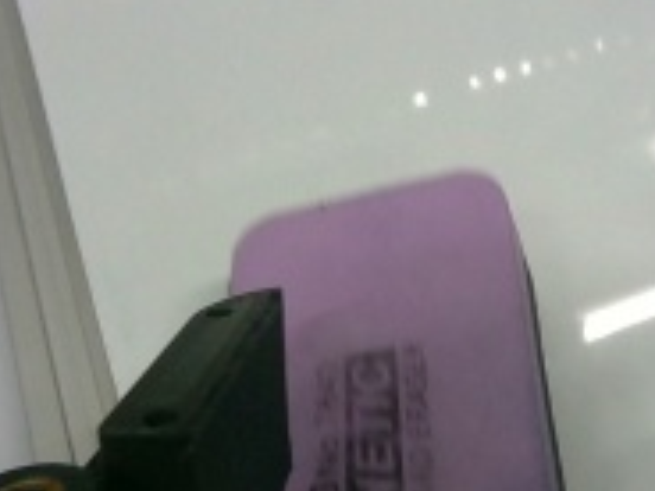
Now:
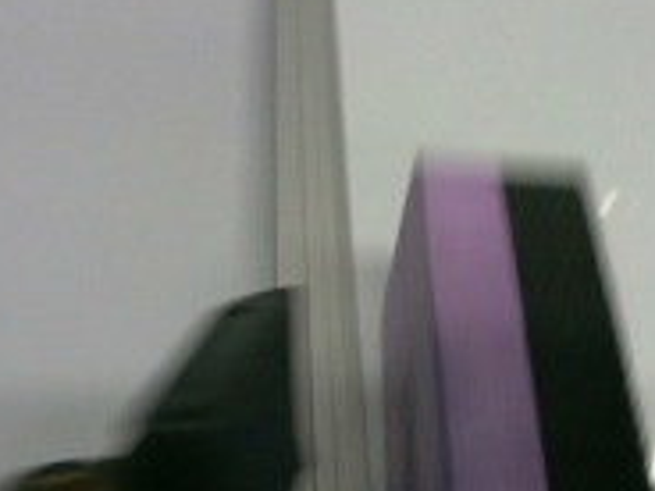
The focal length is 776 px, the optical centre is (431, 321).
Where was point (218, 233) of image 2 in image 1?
out of view
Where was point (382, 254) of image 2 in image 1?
[121, 238]
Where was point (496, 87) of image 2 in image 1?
[209, 20]
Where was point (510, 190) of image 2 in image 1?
moved
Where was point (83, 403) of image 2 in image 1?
out of view
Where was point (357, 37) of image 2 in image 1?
[55, 17]
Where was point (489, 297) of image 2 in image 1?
moved
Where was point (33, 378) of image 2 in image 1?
out of view
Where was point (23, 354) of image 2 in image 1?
out of view
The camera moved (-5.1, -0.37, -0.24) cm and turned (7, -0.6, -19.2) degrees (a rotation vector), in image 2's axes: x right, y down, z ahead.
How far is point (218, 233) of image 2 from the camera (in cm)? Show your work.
Same point in image 1: out of view, so can't triangulate
Estimated depth ≈ 18.3 cm
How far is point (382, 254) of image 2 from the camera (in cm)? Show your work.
Same point in image 1: (121, 238)
Lens distortion: small
Corrected for the turn = (121, 238) rotated by (-7, 0.6, 19.2) degrees = (162, 237)
Shift in x = 162 - 382 = -220 px
Pixels from centre = 162 - 431 = -269 px
Depth = (focal length × move right - pixels from centre × move ahead) / shift = (776 × (-5.1) - (-269) × (-0.24)) / (-220) = (-3957.6 - 64.56) / (-220) = -4022.16 / (-220) = 18.3 cm
